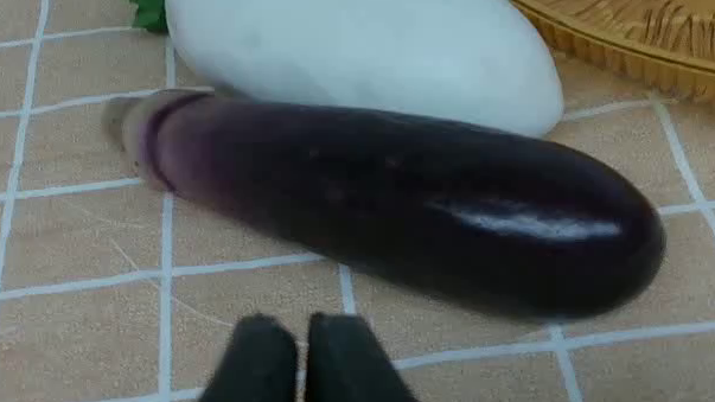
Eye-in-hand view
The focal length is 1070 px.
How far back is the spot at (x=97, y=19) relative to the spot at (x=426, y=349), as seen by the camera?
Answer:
4.2 inches
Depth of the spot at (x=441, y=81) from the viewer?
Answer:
11.1 inches
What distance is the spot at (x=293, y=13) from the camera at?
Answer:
11.8 inches
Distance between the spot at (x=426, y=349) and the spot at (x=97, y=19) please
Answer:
7.2 inches
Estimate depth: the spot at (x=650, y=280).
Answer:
10.1 inches
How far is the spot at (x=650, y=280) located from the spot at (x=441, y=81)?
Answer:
2.8 inches
